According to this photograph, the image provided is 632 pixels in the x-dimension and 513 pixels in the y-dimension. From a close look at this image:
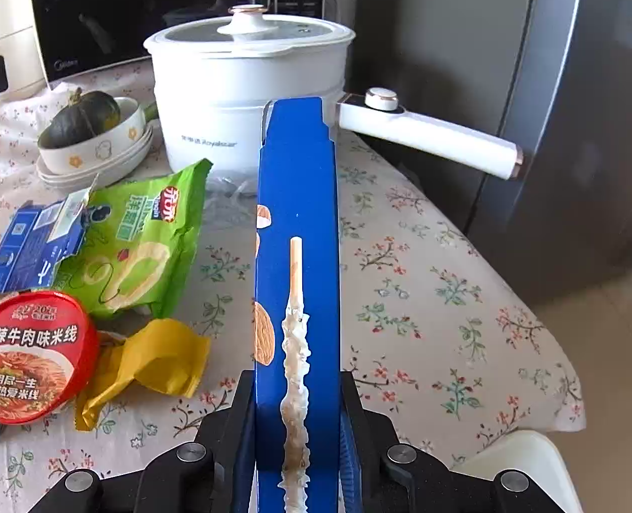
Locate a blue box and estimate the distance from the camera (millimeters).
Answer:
(298, 270), 102 millimeters

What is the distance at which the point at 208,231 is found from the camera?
0.368m

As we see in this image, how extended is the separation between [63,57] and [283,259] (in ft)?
1.927

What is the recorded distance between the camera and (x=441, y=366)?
0.270 m

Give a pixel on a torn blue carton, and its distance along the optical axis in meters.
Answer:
[27,245], 0.292 meters

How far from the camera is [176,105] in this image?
0.345 m

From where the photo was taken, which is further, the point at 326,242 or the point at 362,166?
the point at 362,166

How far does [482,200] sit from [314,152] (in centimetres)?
44.5

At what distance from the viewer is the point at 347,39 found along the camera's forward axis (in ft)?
1.071

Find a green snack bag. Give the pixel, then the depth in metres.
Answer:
(138, 250), 0.272 metres

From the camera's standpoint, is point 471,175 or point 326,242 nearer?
point 326,242

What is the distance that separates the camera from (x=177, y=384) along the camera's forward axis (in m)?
0.217

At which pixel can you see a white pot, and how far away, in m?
[248, 80], 0.309 m

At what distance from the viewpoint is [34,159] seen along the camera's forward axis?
0.516 metres

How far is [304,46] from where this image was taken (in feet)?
0.956

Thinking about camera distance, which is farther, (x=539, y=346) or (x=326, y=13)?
(x=326, y=13)

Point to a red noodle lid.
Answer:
[27,355]

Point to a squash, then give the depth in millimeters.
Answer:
(85, 117), 371 millimeters

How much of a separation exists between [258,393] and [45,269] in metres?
0.287

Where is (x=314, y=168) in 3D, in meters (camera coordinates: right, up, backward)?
(0.000, 0.029, -0.114)

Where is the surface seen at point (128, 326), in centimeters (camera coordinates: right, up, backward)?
(-15.4, -5.6, -25.9)

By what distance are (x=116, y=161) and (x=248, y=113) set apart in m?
0.196

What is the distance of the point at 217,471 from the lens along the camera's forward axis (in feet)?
0.217
